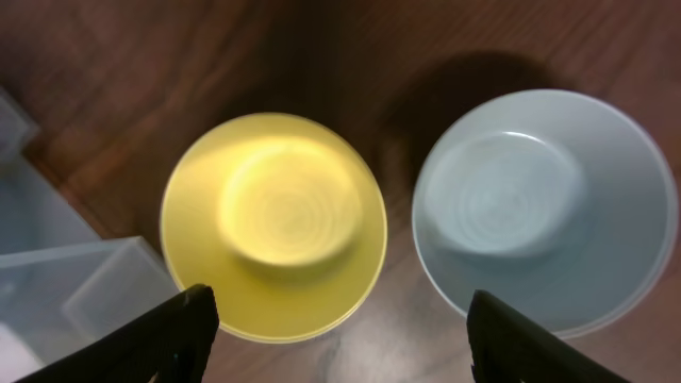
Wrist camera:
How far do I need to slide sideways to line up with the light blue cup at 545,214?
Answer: right 12.2 centimetres
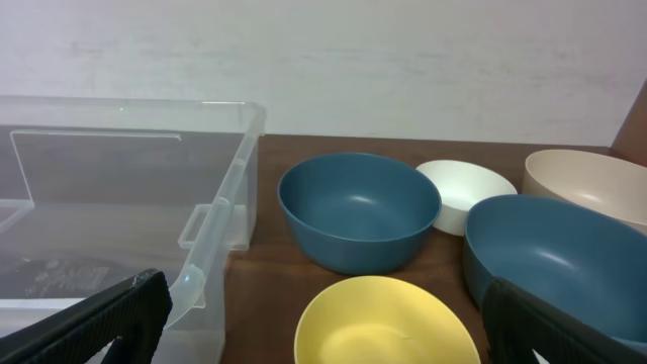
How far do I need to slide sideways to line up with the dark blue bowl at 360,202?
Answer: right 4.7 centimetres
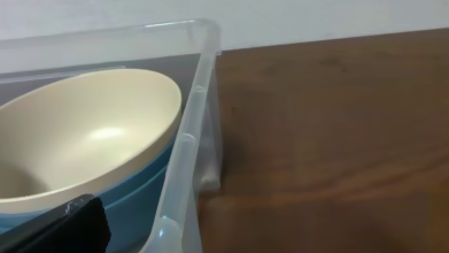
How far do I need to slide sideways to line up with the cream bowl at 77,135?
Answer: left 18.6 centimetres
